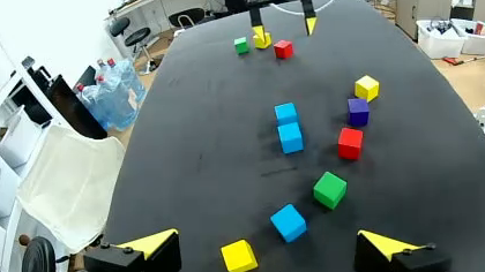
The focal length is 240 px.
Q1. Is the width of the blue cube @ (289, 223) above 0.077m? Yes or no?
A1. No

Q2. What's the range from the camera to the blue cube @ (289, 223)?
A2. 0.266m

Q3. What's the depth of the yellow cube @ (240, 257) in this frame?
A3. 0.251m

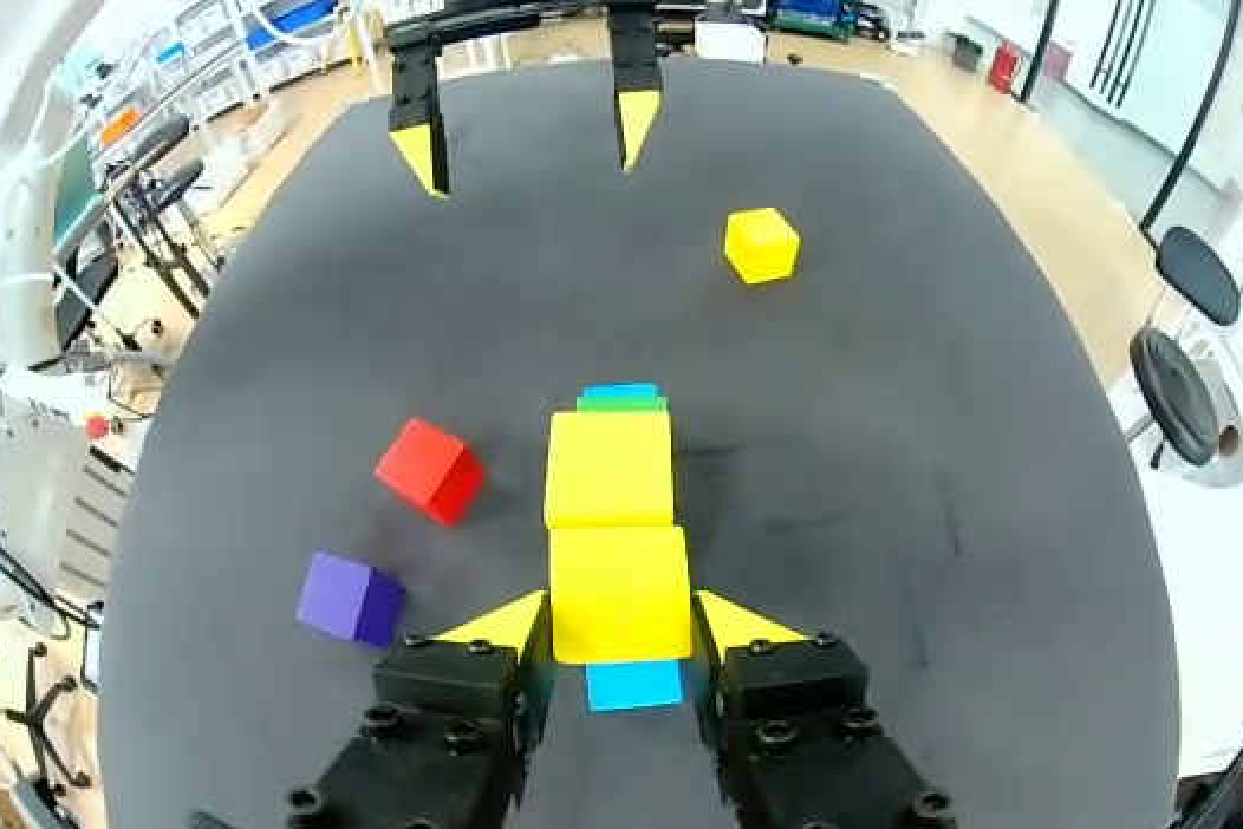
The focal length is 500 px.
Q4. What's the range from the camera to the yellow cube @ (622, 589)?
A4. 0.102m

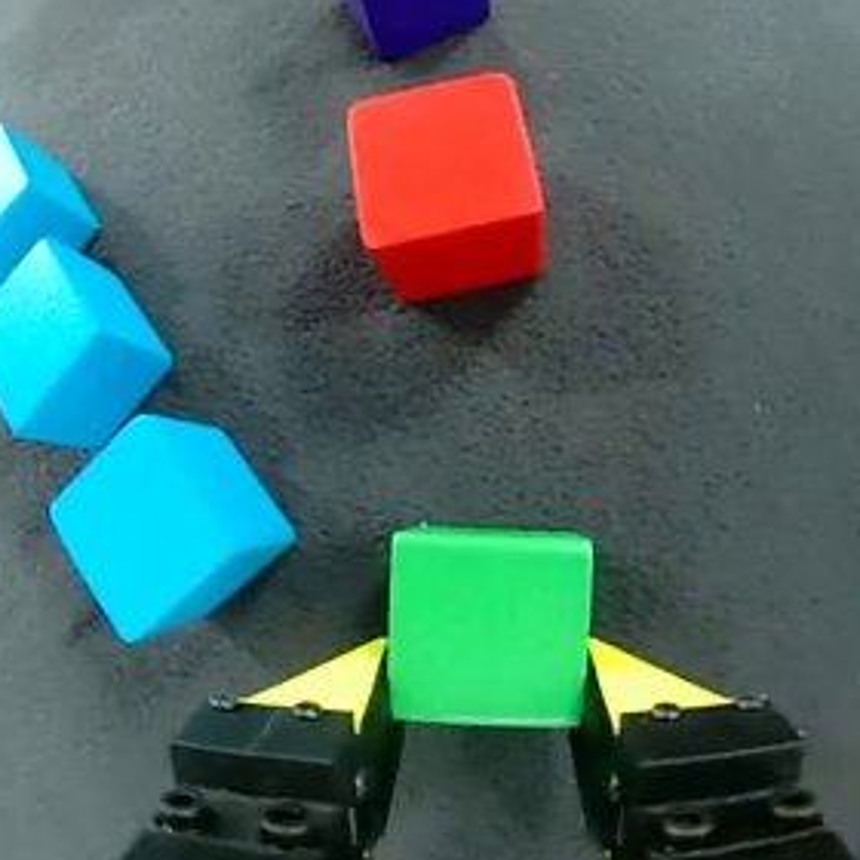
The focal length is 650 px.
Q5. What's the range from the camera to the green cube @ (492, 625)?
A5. 0.090m

